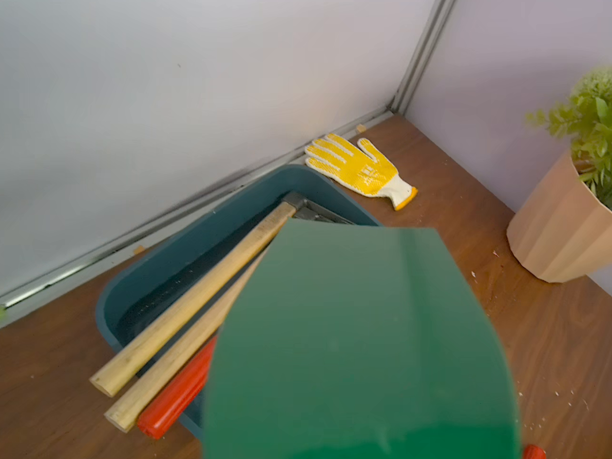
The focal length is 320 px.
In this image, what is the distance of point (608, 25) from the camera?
470 mm

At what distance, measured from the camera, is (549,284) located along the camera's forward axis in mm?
571

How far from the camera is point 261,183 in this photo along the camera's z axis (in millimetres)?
488

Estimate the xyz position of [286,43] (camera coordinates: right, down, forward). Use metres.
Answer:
(-0.022, -0.227, 0.458)

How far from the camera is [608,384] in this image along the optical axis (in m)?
0.472

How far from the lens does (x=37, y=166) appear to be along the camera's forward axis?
0.346 meters

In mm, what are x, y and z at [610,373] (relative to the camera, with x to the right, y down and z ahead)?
(535, 233, 486)

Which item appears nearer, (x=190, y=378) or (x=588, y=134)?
(x=190, y=378)

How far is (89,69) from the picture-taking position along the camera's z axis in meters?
0.325

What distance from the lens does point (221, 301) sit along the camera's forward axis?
0.379m

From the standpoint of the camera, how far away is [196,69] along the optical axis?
39.5 cm

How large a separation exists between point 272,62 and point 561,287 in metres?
0.638

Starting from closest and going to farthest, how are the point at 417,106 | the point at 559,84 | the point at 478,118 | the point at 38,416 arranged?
the point at 38,416
the point at 559,84
the point at 478,118
the point at 417,106

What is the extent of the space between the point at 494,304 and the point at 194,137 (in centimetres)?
53.5

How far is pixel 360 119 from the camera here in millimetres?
732

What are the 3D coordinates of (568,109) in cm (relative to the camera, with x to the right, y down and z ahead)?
(39.8, -17.0, 46.6)

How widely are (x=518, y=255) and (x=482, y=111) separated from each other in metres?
0.287

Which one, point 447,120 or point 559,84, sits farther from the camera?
point 447,120

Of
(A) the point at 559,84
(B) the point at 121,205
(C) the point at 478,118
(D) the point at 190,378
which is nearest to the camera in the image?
(D) the point at 190,378

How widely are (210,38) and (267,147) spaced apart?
0.204m

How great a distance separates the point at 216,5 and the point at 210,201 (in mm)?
256

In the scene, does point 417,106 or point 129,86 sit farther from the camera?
point 417,106

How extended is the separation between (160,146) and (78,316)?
221 millimetres
